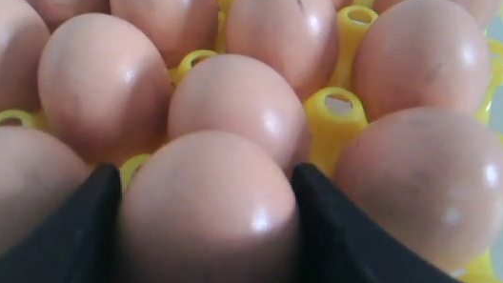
[request] What's the left-right separation from the fingertips to the seated eggs near 233,103? Report lengths in cm.
[reply] right: 0.7cm
[request] Work out how far the seated eggs near 233,103 is from the camera's viewpoint. Report lengths in cm.
[reply] 11.9cm
[request] End effector frame, image vertical: up or down toward the seated eggs near 233,103?
[reply] up
